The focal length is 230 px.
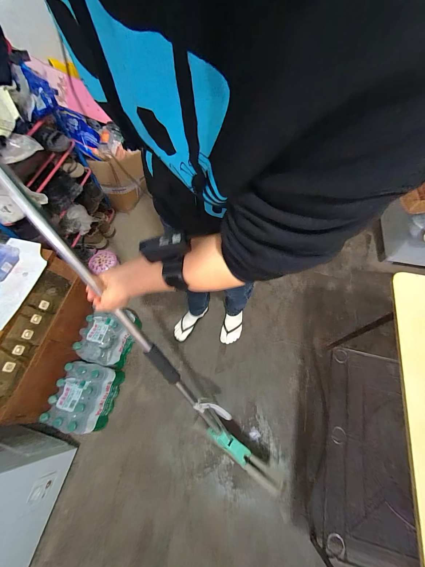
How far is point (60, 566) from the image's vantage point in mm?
799

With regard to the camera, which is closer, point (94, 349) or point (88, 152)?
point (94, 349)

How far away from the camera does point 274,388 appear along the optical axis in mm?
1051

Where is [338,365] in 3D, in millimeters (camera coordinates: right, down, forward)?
(543, 356, 1010)

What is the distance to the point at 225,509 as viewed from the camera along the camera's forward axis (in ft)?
2.866

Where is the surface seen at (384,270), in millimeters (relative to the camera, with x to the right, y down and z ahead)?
(900, -67, 1221)

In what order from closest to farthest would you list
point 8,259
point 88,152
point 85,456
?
point 8,259 → point 85,456 → point 88,152

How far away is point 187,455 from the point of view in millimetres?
942

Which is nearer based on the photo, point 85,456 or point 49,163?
point 85,456

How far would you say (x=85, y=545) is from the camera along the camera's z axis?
828 mm

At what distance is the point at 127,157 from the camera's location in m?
1.381

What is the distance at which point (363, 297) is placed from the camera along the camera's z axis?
3.942 feet

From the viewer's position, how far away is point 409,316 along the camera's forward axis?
0.526 metres

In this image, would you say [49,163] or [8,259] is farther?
[49,163]

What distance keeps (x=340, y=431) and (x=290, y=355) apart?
1.094ft

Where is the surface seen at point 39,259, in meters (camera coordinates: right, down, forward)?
(-0.615, -0.086, 0.830)

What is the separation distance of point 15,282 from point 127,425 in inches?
28.24

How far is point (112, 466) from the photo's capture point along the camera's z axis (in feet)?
3.092

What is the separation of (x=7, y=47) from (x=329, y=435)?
6.101 feet

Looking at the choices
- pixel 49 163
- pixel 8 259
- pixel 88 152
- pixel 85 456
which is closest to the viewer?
pixel 8 259

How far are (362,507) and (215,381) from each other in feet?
2.139

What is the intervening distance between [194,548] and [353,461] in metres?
0.644

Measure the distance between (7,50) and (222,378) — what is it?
150.7cm
